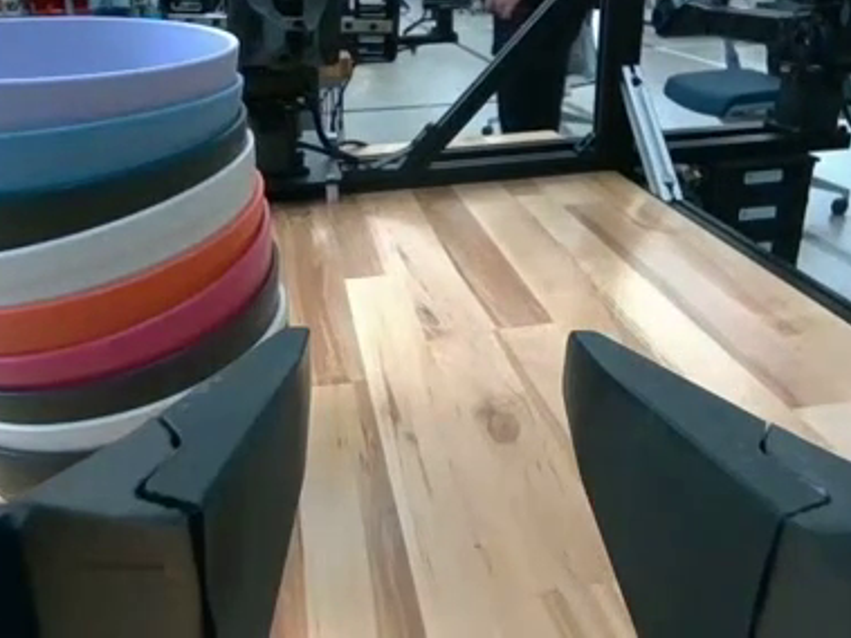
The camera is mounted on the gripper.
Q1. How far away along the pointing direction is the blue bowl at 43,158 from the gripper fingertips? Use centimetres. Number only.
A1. 11.7

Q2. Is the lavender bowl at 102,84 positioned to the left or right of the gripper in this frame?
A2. left

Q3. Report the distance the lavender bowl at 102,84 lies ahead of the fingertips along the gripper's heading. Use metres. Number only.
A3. 0.129

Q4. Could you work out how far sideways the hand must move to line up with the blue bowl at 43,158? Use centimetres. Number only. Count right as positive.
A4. -11.4

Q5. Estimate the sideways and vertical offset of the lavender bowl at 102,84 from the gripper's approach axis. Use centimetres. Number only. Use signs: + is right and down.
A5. -9.8, -2.4

